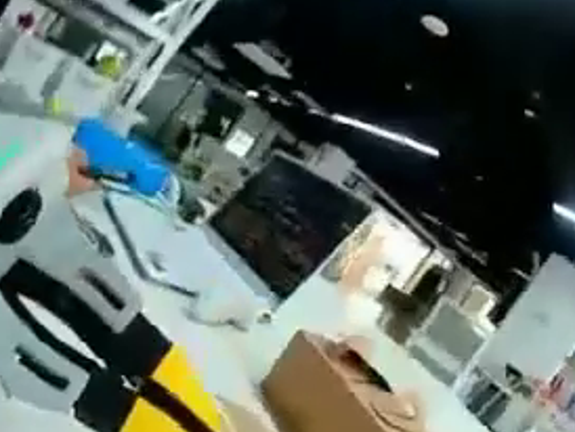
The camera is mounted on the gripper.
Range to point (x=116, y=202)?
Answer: Its depth is about 0.786 meters.
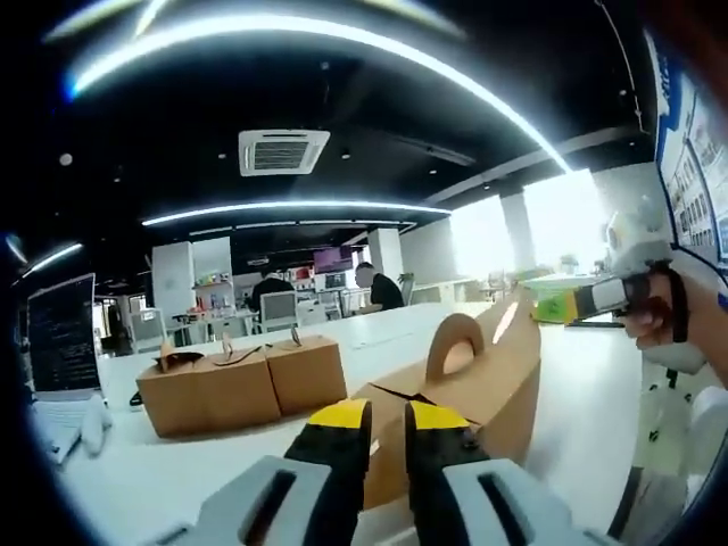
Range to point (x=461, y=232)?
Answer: Its depth is about 5.002 meters.
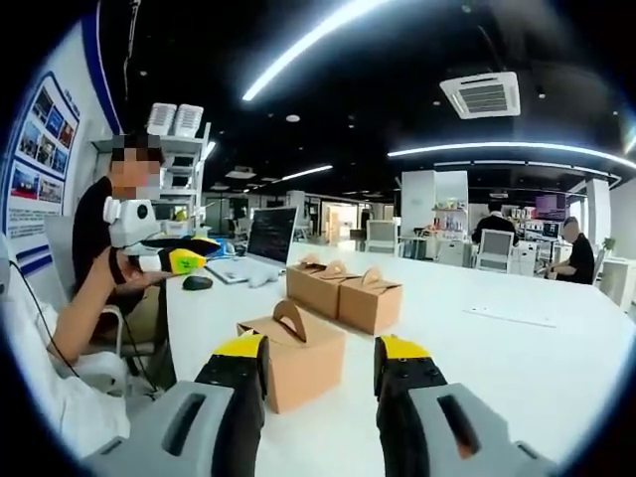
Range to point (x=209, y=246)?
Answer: Its depth is about 0.275 meters.
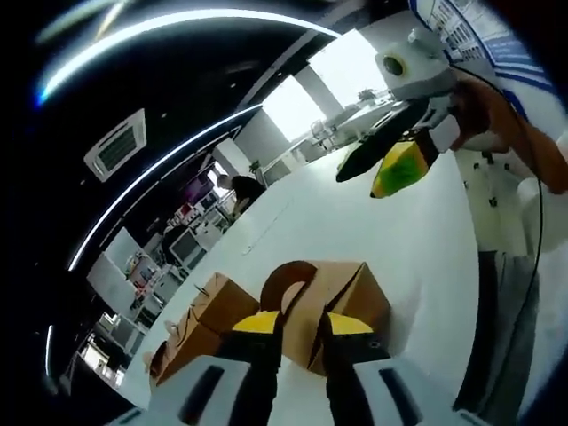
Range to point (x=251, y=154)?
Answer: Its depth is about 5.466 meters.
